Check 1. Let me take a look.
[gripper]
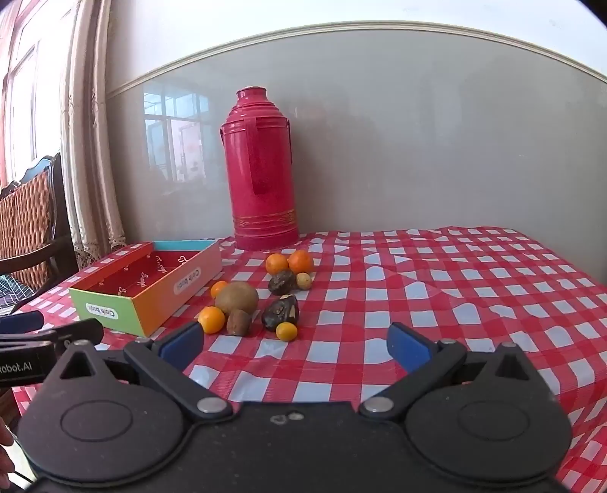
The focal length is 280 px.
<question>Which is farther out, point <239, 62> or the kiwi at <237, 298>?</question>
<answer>Point <239, 62> is more distant.</answer>
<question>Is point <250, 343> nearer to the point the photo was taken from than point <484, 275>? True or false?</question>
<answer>true</answer>
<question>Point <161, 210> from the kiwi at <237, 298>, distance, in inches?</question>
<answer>roughly 22.4 inches</answer>
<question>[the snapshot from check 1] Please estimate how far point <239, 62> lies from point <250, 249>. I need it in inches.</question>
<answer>Estimated: 18.4 inches.</answer>
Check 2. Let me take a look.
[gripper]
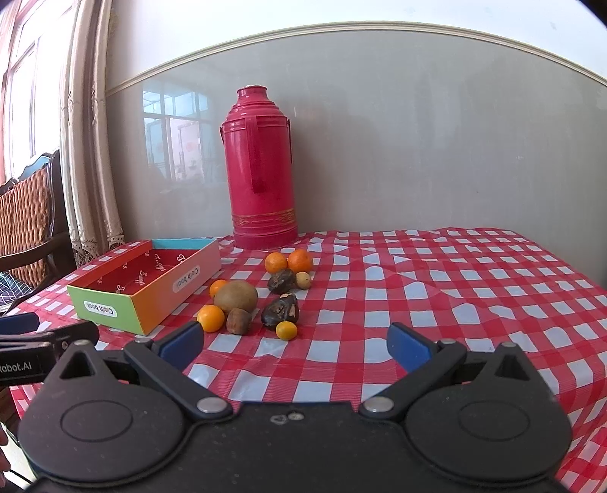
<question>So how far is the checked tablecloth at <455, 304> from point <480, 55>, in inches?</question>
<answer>Close to 24.2 inches.</answer>
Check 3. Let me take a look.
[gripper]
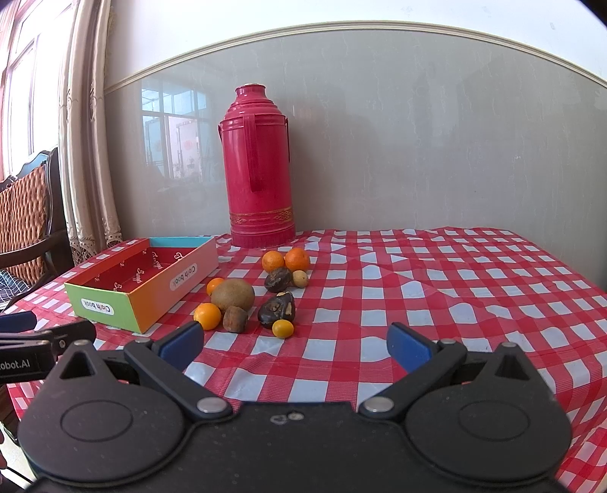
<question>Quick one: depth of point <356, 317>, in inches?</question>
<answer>It's 11.8 inches away.</answer>
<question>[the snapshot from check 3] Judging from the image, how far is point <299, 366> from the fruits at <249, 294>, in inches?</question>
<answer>4.5 inches or so.</answer>
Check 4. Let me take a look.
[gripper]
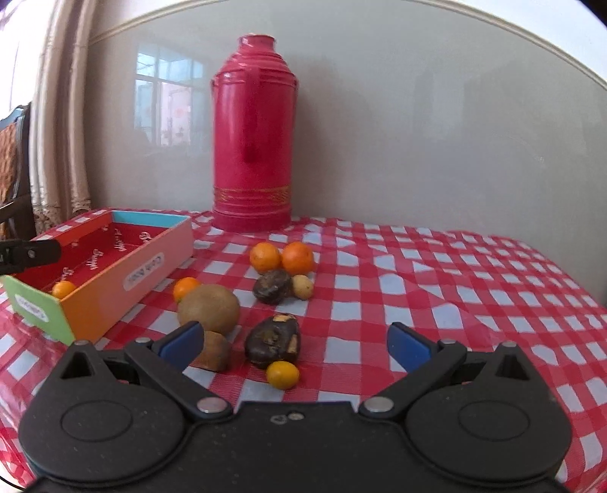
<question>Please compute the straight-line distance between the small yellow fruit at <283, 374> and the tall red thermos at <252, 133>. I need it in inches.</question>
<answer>About 12.8 inches apart.</answer>
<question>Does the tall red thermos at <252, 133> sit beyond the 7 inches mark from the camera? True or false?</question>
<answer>true</answer>
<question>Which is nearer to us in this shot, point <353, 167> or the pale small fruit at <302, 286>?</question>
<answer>That would be the pale small fruit at <302, 286>.</answer>
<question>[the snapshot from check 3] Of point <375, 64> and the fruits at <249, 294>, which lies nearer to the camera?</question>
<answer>The fruits at <249, 294> is in front.</answer>
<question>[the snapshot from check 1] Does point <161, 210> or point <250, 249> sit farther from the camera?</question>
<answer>The more distant is point <161, 210>.</answer>
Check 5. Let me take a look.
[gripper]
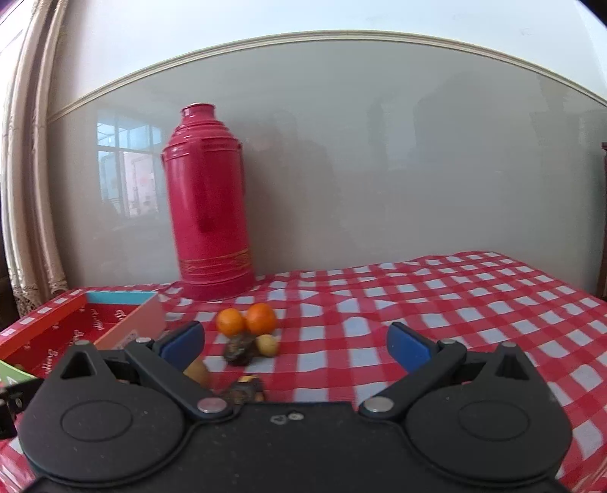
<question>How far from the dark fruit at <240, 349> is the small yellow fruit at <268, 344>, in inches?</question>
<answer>Close to 1.2 inches.</answer>
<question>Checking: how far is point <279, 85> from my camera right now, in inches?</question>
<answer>About 19.5 inches from the camera.</answer>
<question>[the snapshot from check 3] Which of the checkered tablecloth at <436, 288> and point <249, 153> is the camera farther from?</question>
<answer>Point <249, 153> is further.</answer>
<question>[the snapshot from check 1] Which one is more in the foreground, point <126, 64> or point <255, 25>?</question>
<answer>Point <255, 25>.</answer>
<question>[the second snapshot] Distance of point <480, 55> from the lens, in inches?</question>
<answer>17.3 inches or so.</answer>
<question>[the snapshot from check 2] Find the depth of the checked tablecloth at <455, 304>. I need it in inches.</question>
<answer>Estimated at 11.3 inches.</answer>
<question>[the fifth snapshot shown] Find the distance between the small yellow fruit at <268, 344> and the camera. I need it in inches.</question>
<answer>Roughly 10.8 inches.</answer>
